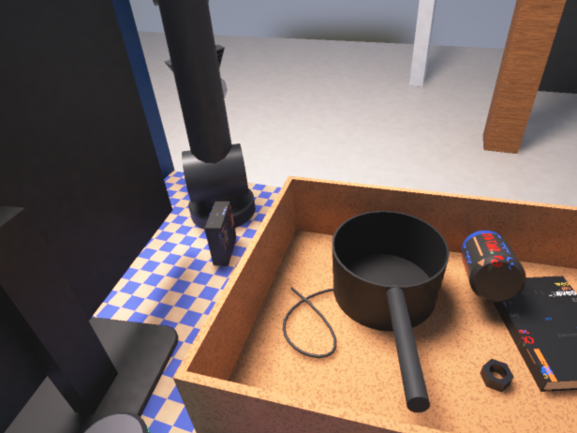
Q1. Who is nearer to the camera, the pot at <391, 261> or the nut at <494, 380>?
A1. The nut.

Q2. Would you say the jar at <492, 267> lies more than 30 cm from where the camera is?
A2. Yes.

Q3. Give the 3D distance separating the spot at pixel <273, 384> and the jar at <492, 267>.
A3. About 33.2 cm.

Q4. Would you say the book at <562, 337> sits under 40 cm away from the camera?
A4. No.

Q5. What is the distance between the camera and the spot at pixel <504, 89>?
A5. About 203.2 cm.

